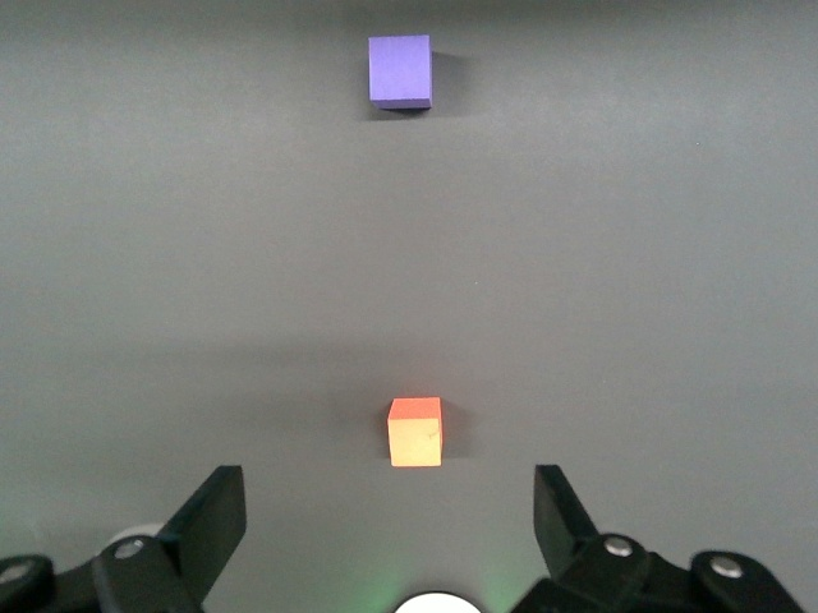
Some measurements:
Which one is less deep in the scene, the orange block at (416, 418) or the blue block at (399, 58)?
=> blue block
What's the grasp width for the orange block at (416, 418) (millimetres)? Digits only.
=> 63
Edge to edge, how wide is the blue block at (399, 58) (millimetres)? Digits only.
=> 62
